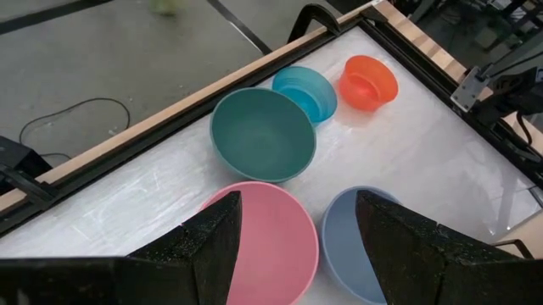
fingertips to the pink bowl seen at 271,237 = 0.6 in left; 6.9 in down; 8.4 in forward
